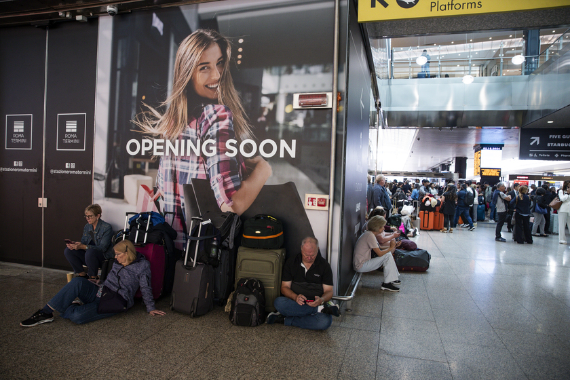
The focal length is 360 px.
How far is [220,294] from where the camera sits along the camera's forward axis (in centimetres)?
389

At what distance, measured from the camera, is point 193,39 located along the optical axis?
4.49 metres

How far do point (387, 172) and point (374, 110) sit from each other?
30.4 feet

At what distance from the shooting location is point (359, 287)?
500 centimetres

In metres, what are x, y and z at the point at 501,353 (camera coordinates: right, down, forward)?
(1.81, 1.36, 2.99)

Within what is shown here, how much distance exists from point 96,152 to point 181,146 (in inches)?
55.7

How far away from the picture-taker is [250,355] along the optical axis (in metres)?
2.82

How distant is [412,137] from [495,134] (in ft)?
10.5

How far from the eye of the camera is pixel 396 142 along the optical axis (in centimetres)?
1756

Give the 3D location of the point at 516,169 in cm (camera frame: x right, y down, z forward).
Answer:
(1853, -166, 2867)

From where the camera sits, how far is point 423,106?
11672 mm

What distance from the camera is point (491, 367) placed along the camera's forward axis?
2.74 metres

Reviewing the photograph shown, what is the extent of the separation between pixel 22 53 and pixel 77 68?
1.18m

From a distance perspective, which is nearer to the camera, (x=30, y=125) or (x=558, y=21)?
(x=558, y=21)

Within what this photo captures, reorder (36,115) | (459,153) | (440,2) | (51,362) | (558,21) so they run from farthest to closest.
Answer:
1. (459,153)
2. (36,115)
3. (558,21)
4. (440,2)
5. (51,362)

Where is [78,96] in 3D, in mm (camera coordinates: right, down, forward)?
(-2970, -1351, 5141)

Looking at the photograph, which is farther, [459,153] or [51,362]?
[459,153]

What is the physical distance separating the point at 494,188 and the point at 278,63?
1395 cm

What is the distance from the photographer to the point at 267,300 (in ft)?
12.0

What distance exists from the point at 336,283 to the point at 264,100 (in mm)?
2235

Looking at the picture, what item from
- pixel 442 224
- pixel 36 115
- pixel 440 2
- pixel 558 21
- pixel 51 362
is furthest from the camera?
pixel 442 224

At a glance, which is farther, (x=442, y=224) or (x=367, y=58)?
(x=442, y=224)

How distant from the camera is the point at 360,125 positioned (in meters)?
5.09
